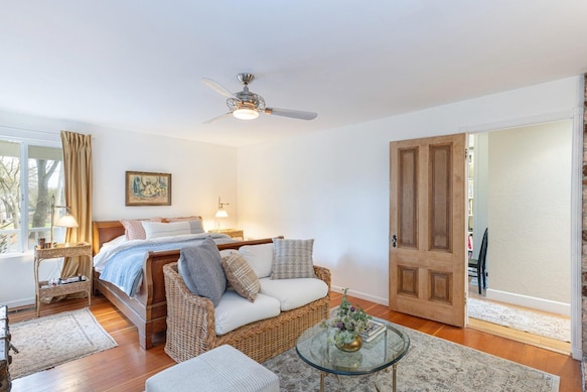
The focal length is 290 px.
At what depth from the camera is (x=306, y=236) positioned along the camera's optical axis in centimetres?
508

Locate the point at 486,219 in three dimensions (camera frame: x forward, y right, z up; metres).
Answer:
(5.04, 3.33, -0.40)

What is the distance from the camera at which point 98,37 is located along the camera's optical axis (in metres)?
2.04

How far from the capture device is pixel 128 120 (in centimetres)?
423

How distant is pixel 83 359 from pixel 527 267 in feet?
17.5

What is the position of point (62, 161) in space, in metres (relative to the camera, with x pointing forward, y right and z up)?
(4.24, -3.39, 0.50)

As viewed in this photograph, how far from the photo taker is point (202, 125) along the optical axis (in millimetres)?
4500

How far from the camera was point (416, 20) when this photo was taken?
1.87 m

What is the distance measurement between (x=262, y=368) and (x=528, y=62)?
10.2 feet

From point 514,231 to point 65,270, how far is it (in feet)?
21.0

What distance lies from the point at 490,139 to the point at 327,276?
3.24m

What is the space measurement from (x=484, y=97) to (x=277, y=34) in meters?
2.55

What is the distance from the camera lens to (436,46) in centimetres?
219

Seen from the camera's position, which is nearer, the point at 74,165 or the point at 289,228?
the point at 74,165

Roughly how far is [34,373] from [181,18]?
3.00m

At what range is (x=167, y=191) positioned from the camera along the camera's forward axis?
5275mm

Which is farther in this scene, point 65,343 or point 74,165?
point 74,165

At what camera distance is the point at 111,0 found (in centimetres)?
165

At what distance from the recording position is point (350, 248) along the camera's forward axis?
14.5ft

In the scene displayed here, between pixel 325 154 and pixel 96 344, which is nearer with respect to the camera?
pixel 96 344

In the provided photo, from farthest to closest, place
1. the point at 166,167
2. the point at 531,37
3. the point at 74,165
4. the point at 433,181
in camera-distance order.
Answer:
the point at 166,167 > the point at 74,165 > the point at 433,181 > the point at 531,37

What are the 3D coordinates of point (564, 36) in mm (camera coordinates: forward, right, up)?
(2077, 1895, 1112)

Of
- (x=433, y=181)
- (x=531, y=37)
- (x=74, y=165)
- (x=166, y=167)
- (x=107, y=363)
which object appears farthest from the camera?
(x=166, y=167)
